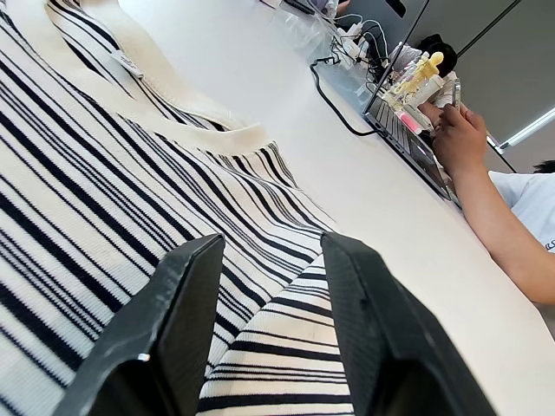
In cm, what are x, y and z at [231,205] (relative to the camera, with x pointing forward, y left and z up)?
(14.9, 2.6, 1.0)

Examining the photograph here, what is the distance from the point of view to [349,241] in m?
0.08

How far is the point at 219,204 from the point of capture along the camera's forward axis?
14.4cm

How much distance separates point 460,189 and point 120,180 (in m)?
0.63

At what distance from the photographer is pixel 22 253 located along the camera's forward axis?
0.08m

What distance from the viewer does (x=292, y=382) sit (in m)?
0.11

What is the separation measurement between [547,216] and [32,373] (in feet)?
2.78

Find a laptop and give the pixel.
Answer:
[408, 139]

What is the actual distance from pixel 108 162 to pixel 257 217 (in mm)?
79

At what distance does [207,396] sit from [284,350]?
37 mm

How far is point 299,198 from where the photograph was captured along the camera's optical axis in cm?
19.9

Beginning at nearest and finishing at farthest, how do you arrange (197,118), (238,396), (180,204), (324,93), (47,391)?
1. (47,391)
2. (238,396)
3. (180,204)
4. (197,118)
5. (324,93)

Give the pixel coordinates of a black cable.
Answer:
(329, 102)

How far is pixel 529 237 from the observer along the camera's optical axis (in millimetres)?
476

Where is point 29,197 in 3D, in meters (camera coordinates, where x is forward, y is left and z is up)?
(0.089, 0.084, 0.009)

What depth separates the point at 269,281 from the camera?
0.13m

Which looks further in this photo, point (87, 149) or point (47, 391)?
point (87, 149)

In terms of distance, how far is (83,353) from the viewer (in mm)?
74

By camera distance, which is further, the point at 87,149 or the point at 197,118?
the point at 197,118
